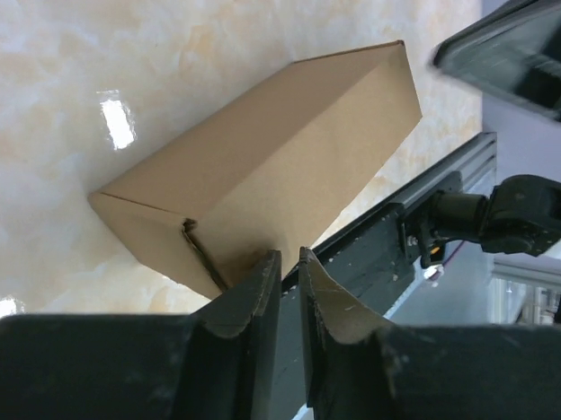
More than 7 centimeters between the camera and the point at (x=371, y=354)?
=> no
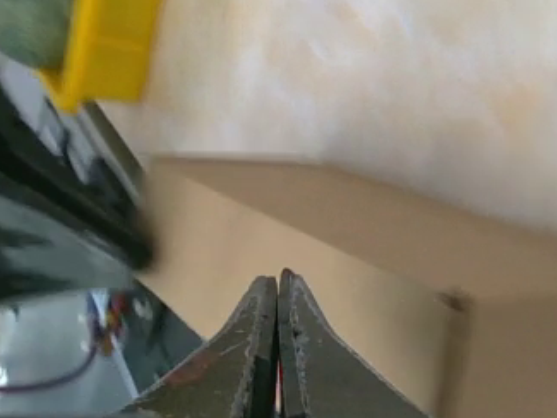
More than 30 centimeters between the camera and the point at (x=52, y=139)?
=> yes
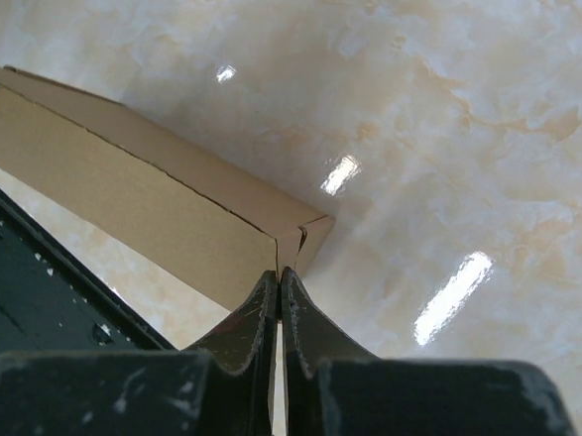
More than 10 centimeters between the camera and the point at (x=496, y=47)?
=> yes
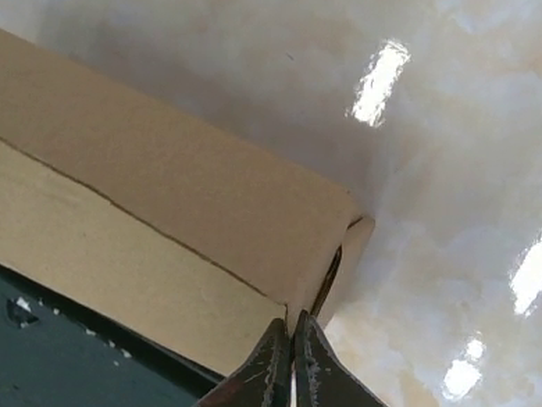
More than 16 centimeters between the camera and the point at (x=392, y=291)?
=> yes
